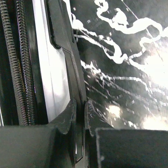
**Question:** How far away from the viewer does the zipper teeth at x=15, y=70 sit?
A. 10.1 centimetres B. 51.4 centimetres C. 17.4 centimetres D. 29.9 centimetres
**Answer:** A

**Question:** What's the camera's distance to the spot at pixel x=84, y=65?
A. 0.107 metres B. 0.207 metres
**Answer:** B

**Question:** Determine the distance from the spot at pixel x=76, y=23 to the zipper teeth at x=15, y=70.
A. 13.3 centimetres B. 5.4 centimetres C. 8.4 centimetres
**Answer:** A

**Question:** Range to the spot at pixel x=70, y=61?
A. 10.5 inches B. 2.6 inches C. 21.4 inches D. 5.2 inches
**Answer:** D

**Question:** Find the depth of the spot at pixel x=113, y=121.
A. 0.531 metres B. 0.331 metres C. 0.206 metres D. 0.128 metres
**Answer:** C

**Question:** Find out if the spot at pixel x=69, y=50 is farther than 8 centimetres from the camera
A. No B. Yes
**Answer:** B

